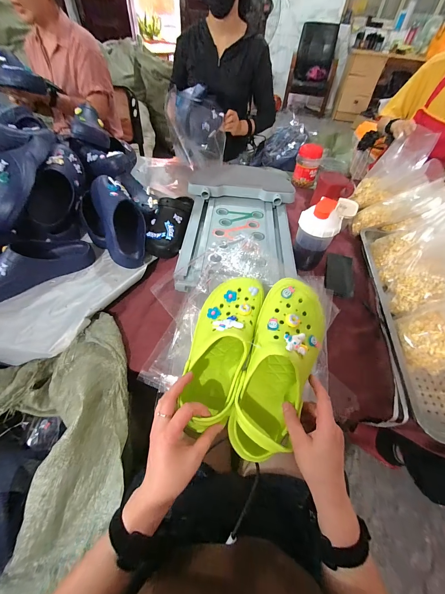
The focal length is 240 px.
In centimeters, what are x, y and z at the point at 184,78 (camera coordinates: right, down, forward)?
(-17.9, -101.8, 113.3)

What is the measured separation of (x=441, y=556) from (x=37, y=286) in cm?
162.9

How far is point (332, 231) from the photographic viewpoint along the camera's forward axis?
57.7cm

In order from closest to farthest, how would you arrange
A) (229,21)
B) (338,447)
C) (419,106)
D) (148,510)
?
1. (148,510)
2. (338,447)
3. (229,21)
4. (419,106)

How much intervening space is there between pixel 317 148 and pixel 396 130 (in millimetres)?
429

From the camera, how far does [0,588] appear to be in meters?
0.37

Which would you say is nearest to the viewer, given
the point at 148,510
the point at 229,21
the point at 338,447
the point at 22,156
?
the point at 148,510

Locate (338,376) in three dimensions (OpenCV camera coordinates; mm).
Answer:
(238, 164, 499)

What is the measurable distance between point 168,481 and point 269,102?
4.937ft

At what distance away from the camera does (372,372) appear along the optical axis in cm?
50.8

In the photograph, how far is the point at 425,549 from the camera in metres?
0.90

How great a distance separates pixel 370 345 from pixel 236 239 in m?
0.41

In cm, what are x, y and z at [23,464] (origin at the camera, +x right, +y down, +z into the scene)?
(-40.1, 33.8, 48.9)

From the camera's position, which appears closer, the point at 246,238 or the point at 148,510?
the point at 148,510

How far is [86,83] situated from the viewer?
1.14 m

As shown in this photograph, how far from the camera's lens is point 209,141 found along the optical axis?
3.387ft

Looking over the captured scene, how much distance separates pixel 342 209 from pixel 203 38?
3.161ft

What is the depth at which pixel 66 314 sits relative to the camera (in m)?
0.59

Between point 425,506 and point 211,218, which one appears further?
point 425,506

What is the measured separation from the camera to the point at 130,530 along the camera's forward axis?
293 mm

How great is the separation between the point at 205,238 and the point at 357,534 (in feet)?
2.06

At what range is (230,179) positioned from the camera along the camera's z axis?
33.22 inches

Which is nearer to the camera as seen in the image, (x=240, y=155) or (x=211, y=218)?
(x=211, y=218)
